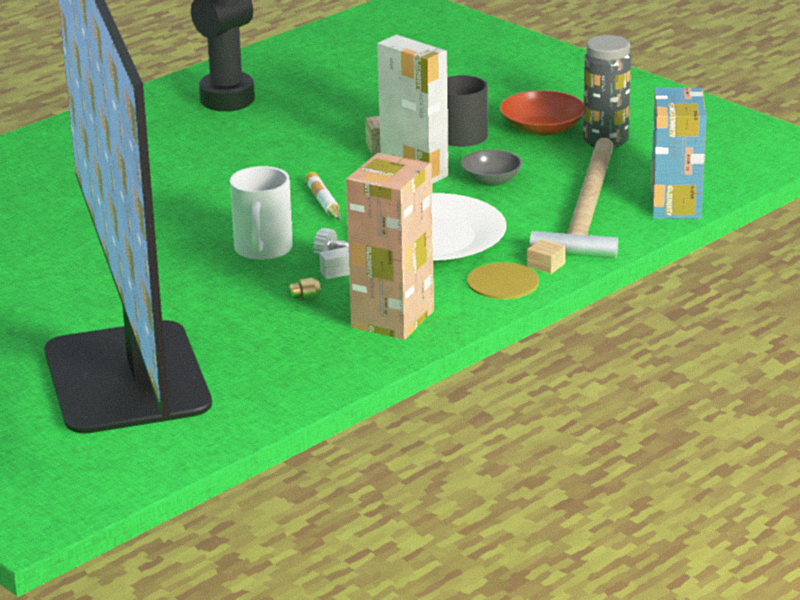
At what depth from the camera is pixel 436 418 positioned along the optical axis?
170.01 inches

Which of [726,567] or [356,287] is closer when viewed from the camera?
[356,287]

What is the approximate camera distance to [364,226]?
2683 mm

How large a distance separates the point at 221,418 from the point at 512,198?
0.655 m

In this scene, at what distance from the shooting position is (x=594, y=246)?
289.3cm

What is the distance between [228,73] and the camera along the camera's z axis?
10.892ft

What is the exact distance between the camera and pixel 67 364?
2.678 m

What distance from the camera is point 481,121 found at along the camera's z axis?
10.512 ft

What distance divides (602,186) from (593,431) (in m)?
1.247

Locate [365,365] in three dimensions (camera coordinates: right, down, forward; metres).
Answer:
(-0.041, 0.077, 2.681)

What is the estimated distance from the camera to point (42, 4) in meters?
6.253

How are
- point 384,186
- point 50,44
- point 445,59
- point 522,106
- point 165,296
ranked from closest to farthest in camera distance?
point 384,186
point 165,296
point 445,59
point 522,106
point 50,44

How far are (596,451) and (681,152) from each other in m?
1.339

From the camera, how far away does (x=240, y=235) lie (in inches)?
114.90

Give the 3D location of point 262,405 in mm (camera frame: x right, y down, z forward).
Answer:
(-158, 121, 2607)

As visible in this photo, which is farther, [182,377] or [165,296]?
[165,296]

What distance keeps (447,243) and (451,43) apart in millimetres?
686
